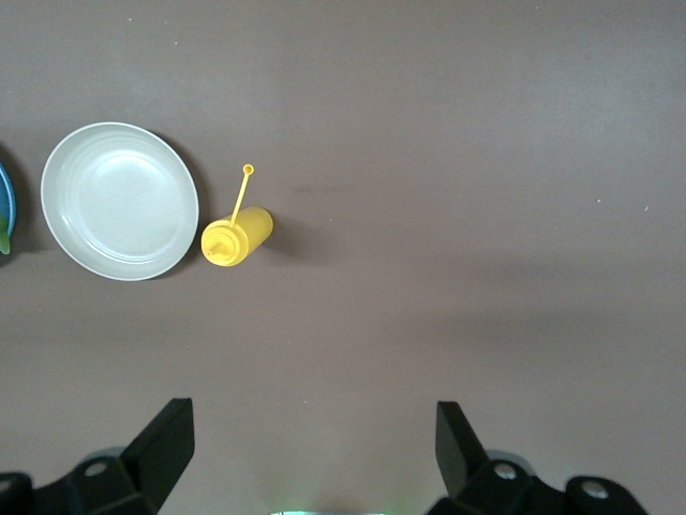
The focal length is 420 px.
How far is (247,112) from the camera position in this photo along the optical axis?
1.687 ft

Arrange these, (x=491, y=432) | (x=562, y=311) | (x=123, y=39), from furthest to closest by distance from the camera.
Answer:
(x=491, y=432) → (x=562, y=311) → (x=123, y=39)

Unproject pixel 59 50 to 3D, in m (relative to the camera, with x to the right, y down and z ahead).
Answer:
(-0.348, -0.253, 0.500)

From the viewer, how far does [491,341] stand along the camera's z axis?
0.581 m

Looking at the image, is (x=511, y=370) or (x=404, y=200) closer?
(x=404, y=200)

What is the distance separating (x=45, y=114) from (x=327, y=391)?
1.704 feet

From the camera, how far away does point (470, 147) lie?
522mm

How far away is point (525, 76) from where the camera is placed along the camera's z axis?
0.503 m

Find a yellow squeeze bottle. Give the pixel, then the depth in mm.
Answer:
(238, 236), 404 mm

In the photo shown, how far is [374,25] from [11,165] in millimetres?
495

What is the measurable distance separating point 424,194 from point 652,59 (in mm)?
314

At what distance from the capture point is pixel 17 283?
1.863 feet

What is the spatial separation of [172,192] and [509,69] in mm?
448

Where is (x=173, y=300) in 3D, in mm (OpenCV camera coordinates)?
(-239, 58, 572)

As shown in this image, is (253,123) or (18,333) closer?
(253,123)

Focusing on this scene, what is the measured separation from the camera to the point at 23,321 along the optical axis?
58.0 cm

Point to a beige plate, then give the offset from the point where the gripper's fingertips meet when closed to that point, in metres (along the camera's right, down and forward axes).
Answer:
(119, 200), offset (-0.283, -0.137, 0.372)

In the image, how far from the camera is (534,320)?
0.574 m

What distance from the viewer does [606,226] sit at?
1.784 feet
